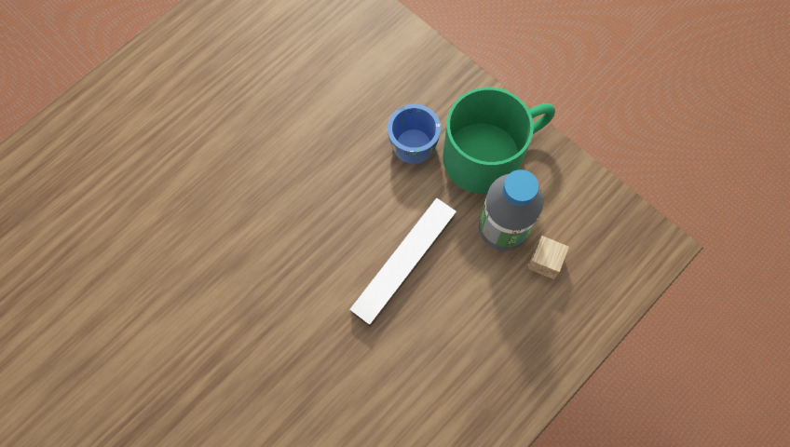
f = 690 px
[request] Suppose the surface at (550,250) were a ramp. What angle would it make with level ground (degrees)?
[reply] about 0°
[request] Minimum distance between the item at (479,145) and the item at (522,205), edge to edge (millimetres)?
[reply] about 13 millimetres
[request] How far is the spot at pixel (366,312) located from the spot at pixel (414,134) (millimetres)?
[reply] about 207 millimetres
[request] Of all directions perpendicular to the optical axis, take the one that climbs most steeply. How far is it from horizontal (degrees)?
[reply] about 19°
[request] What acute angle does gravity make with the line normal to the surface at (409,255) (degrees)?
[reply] about 0°
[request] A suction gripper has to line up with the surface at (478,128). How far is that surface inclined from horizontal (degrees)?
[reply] about 1°
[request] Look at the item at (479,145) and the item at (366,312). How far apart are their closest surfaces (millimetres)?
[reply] about 31 millimetres
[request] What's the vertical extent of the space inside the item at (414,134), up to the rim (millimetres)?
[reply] about 40 millimetres
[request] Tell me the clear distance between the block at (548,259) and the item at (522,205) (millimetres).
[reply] about 12 millimetres
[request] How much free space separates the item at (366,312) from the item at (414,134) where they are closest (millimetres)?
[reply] about 47 millimetres
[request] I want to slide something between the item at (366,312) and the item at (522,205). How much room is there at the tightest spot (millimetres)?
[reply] about 26 millimetres
